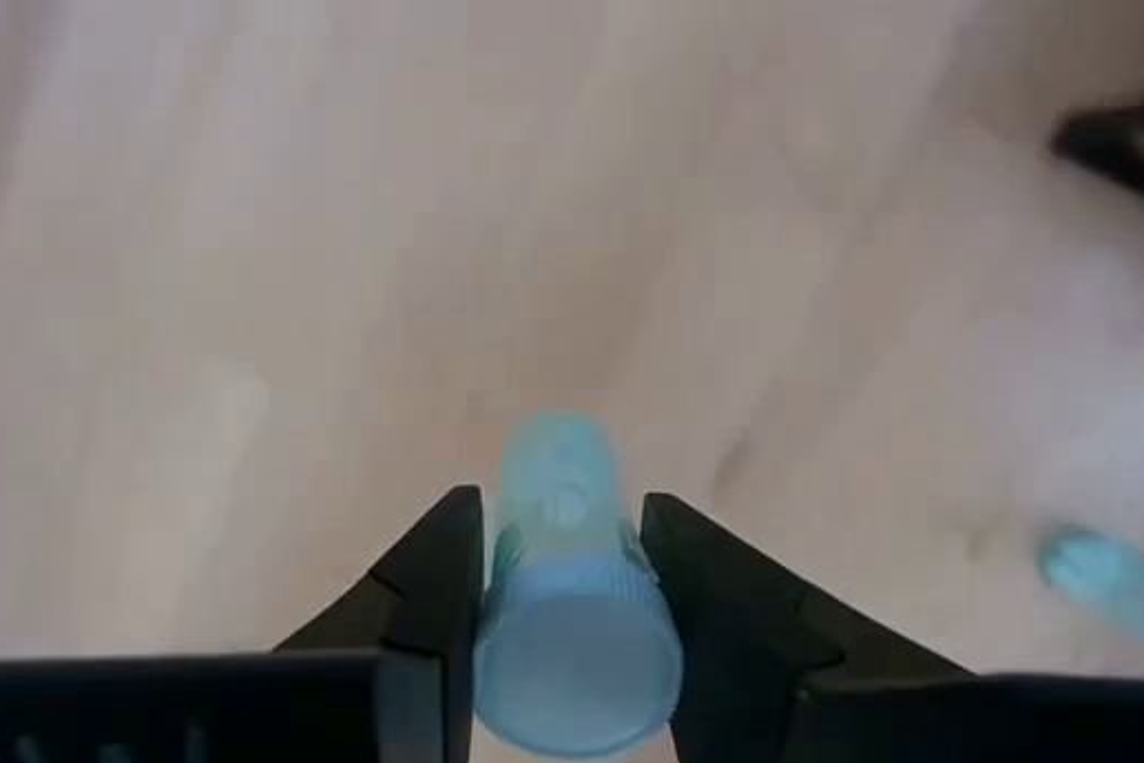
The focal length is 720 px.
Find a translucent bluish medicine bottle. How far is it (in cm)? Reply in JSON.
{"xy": [565, 587], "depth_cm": 7.8}
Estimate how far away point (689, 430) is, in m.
0.228
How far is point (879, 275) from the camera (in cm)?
21.8
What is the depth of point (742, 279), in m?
0.218
